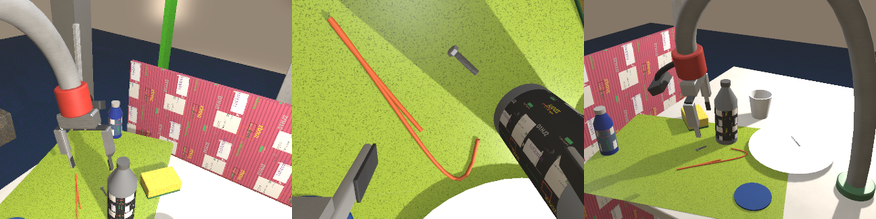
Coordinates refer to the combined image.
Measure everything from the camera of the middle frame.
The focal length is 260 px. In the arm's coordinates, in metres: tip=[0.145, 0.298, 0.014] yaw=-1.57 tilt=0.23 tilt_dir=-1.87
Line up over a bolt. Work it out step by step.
Bolt: pixel (461, 59)
Where the gripper would land: (437, 83)
Gap right in the picture ≈ 0.020 m
Gap up in the picture ≈ 0.023 m
Picture right, in the arm's axes = (cos(yaw), sin(yaw)) = (cos(-1.57), sin(-1.57)) = (0.001, -1.000)
Picture up, in the arm's axes = (-sin(yaw), cos(yaw)) = (1.000, 0.001)
Move = gap right × picture right + gap up × picture up = 0.020 × (0.001, -1.000) + 0.023 × (1.000, 0.001) = (0.023, -0.020) m
Target = tip + move = (0.145, 0.298) + (0.023, -0.020) = (0.168, 0.278) m
Distance to move = √(0.023² + (-0.020)²) = 0.030 m
Already lined up (within 0.02 m)? 0.030 ≥ 0.02, so no
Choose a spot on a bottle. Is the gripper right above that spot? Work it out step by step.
Bottle: pixel (539, 153)
Where the gripper would land: (437, 83)
Gap right in the picture ≈ 0.062 m
Gap up in the picture ≈ -0.027 m
Picture right, in the arm's axes = (cos(yaw), sin(yaw)) = (cos(-1.57), sin(-1.57)) = (0.001, -1.000)
Picture up, in the arm's axes = (-sin(yaw), cos(yaw)) = (1.000, 0.001)
Move = gap right × picture right + gap up × picture up = 0.062 × (0.001, -1.000) + (-0.027) × (1.000, 0.001) = (-0.027, -0.062) m
Target = tip + move = (0.145, 0.298) + (-0.027, -0.062) = (0.118, 0.236) m
Distance to move = √((-0.027)² + (-0.062)²) = 0.068 m
Lined up (within 0.02 m)? 0.068 ≥ 0.02, so no
